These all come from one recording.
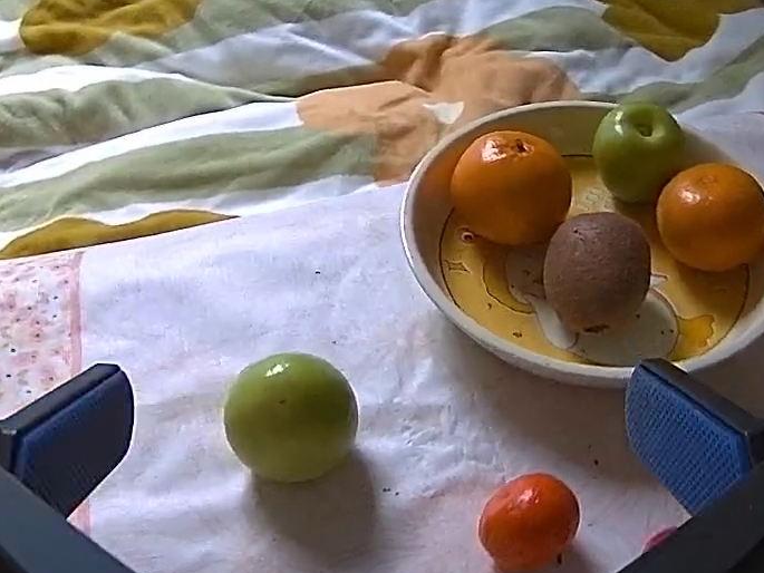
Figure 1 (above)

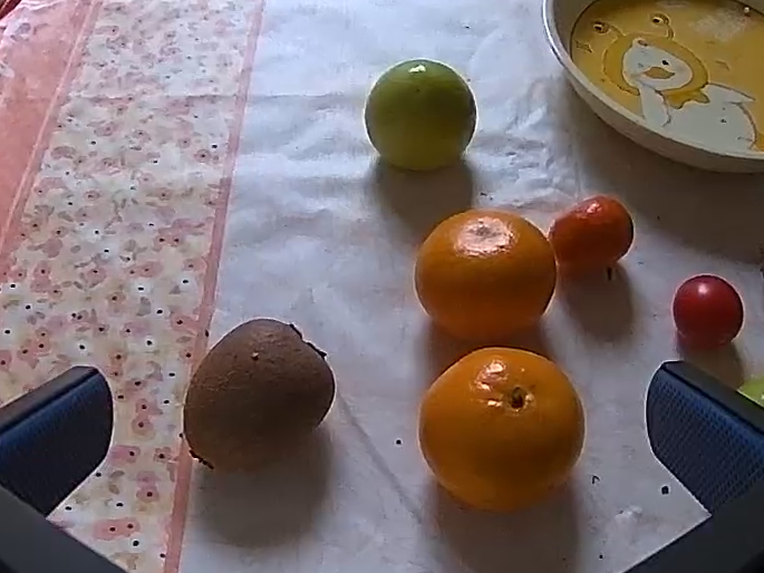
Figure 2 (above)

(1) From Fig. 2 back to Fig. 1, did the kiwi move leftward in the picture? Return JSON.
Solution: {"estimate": "no"}
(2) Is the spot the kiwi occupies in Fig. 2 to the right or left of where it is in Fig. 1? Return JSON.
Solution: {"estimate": "left"}
